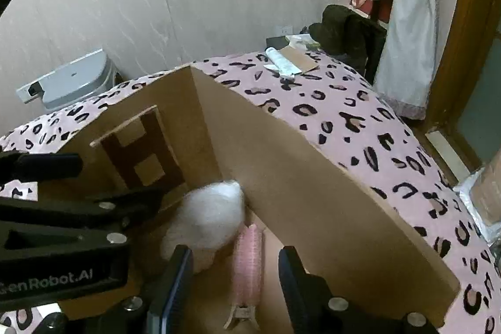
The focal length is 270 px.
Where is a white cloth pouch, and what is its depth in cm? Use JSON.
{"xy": [207, 224], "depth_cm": 23.2}
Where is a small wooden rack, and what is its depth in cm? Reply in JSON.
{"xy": [143, 158], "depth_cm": 22.0}
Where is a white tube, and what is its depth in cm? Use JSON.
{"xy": [284, 64], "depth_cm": 49.4}
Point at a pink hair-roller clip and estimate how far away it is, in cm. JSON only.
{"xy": [248, 268], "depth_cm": 24.3}
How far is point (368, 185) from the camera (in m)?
0.303
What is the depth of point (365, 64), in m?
0.988
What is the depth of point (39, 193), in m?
0.147
